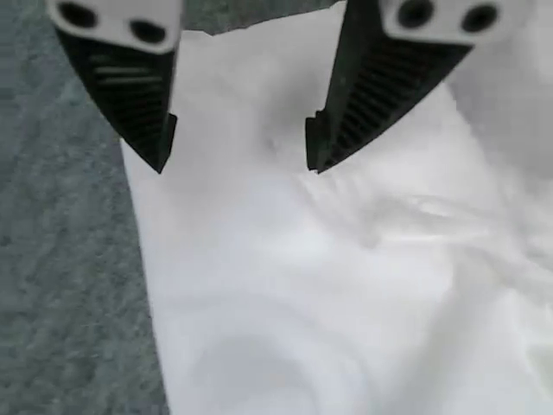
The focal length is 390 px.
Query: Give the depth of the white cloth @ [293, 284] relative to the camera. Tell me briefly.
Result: Roughly 14.7 cm.
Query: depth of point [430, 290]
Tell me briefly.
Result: Close to 13.7 cm.
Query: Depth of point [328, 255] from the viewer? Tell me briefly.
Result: Roughly 14.9 cm from the viewpoint.
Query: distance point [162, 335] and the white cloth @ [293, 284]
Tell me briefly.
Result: Just about 5.3 cm.
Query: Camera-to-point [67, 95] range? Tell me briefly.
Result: Maybe 22.0 cm.
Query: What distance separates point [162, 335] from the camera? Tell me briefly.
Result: 14.9 cm from the camera.
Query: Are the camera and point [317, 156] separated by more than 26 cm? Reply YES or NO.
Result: NO
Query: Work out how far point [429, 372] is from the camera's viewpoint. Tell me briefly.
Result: Estimated at 12.6 cm.
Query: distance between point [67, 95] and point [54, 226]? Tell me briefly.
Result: roughly 8.2 cm
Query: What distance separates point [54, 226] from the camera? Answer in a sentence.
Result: It's 18.2 cm away.
